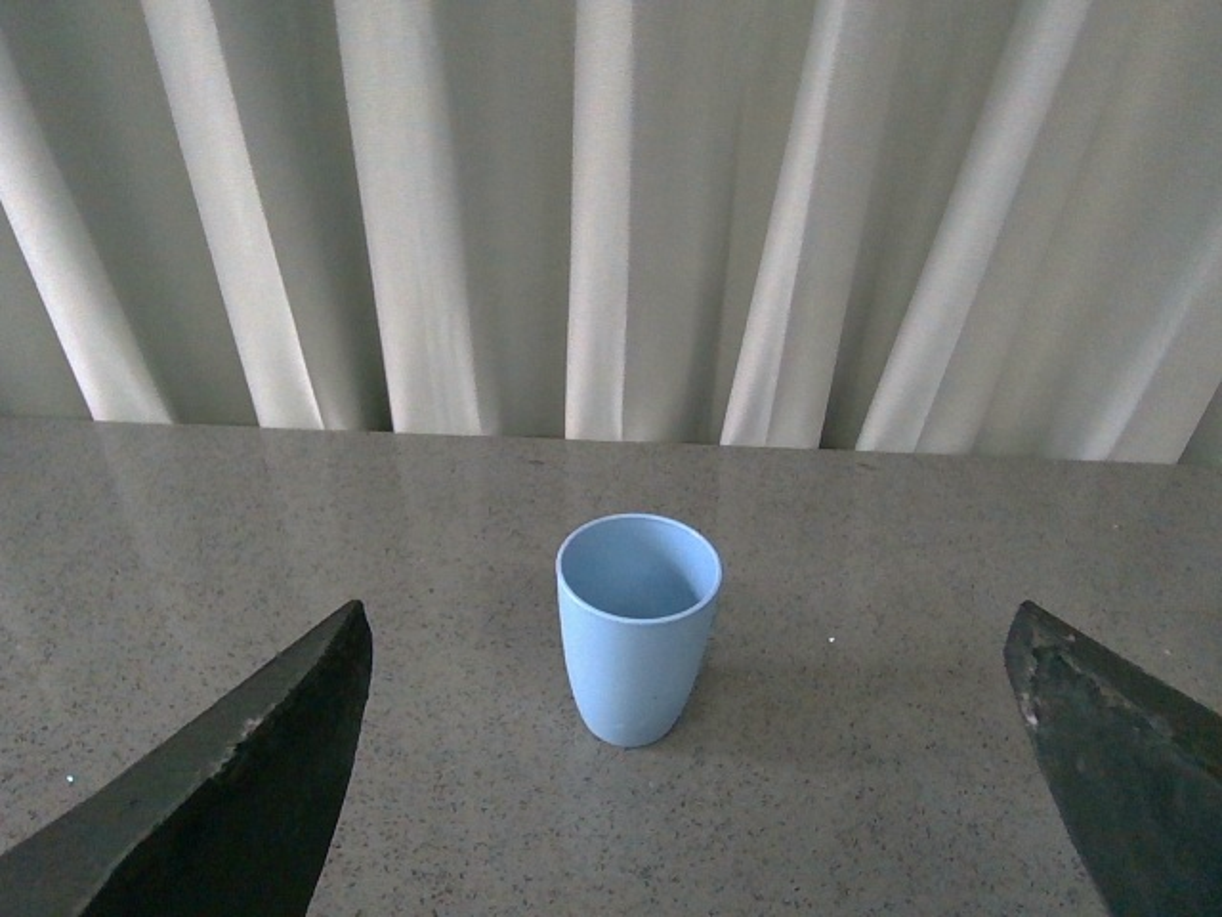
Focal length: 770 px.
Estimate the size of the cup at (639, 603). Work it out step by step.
Physical size ≈ 11.8 cm
Edges: (639, 514), (639, 746)
Size in the image = 746 - 514 = 232 px
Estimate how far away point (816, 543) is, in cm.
55.2
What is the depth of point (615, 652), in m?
0.340
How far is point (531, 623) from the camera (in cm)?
47.5
